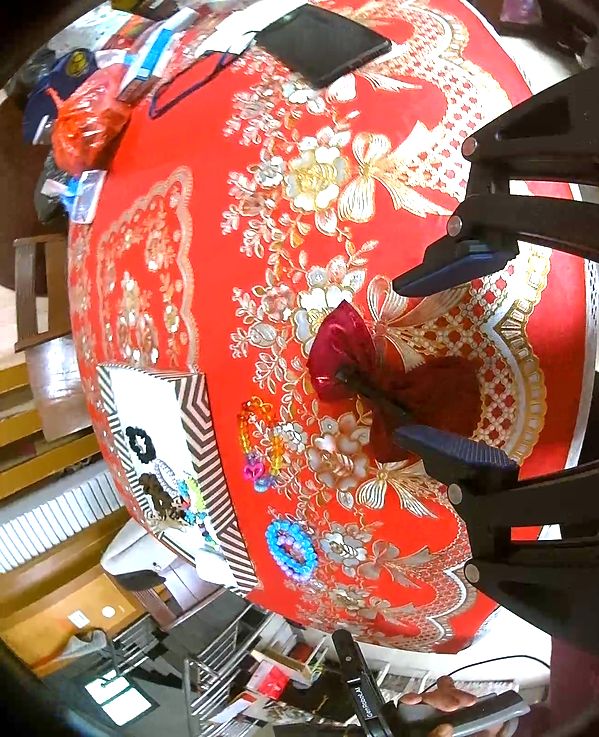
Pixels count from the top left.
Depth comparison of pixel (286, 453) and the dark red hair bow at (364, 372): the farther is pixel (286, 453).
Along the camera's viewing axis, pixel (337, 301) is 178mm out.
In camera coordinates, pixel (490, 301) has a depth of 138mm.
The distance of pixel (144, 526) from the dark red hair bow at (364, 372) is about 718mm.
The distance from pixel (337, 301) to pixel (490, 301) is 94mm.
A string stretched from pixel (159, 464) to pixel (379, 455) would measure 315mm.
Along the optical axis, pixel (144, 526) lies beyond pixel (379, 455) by 336mm.
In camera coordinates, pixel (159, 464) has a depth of 329mm.
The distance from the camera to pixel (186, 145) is 205mm.
